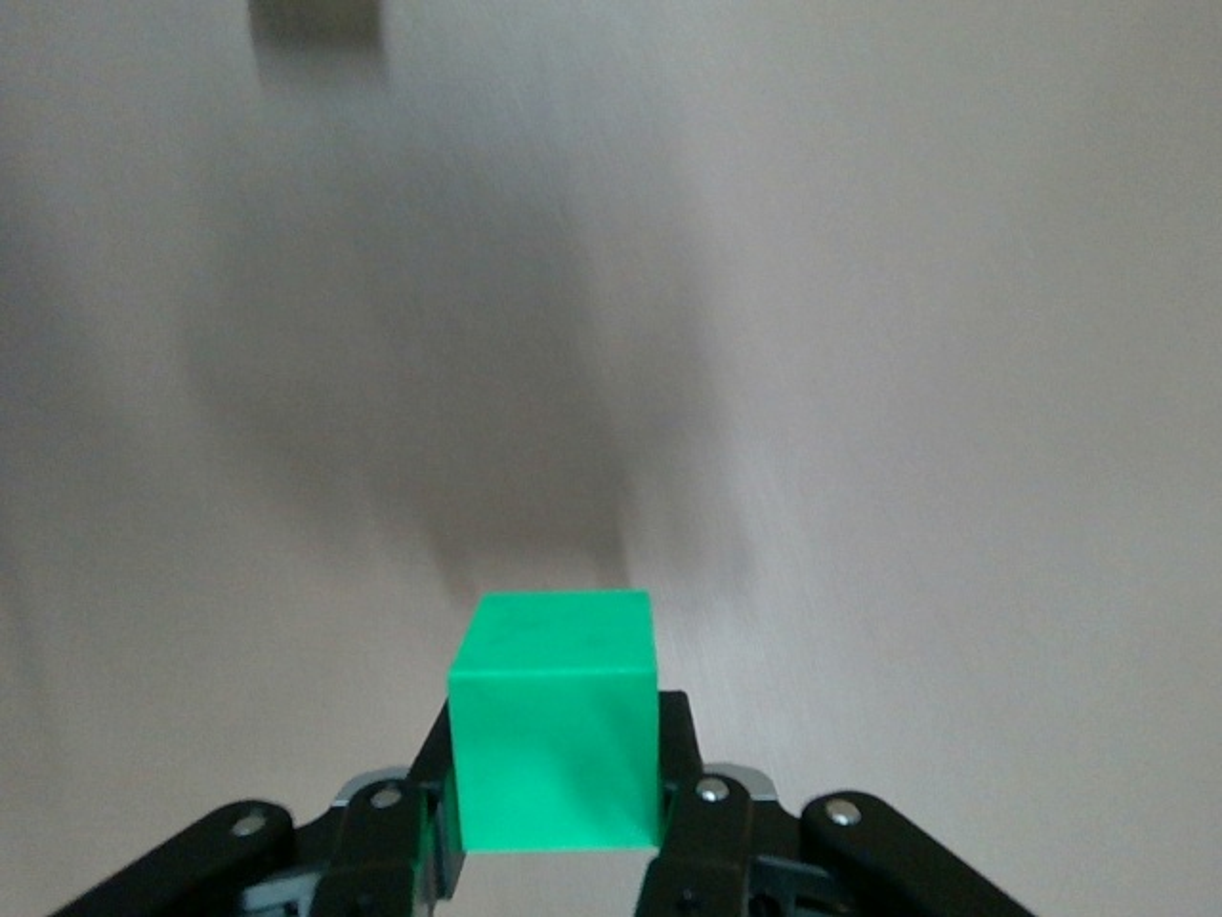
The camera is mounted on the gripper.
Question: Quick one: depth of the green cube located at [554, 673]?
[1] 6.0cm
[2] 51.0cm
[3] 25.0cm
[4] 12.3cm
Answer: [4]

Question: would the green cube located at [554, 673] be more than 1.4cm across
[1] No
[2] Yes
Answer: [2]

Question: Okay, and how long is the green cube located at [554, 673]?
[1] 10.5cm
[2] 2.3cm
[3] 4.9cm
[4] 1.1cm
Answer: [3]

